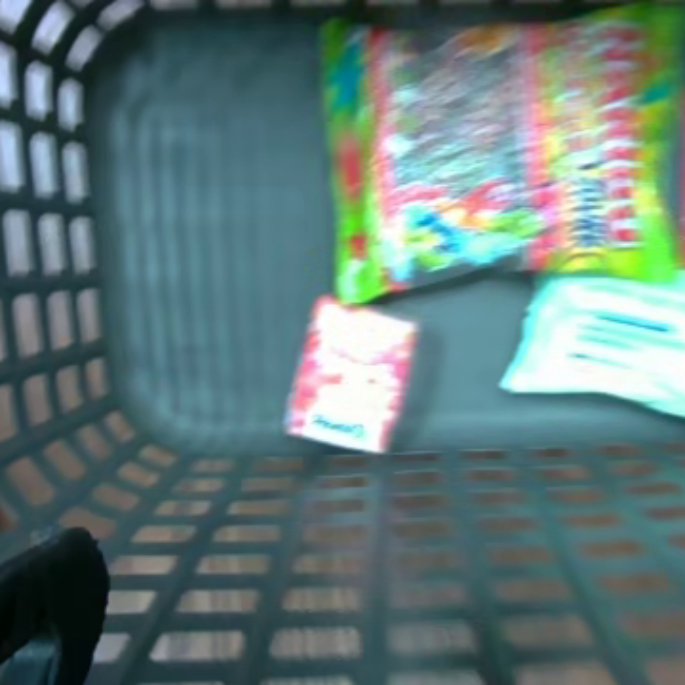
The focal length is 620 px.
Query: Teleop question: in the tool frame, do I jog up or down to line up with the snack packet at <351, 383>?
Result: down
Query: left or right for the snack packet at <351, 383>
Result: left
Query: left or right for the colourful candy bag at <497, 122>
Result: right
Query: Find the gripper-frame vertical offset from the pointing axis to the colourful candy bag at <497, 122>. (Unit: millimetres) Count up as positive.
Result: 37
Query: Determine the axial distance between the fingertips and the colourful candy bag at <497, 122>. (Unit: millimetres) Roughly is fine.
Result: 244
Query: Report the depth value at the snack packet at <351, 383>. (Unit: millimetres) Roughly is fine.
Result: 311
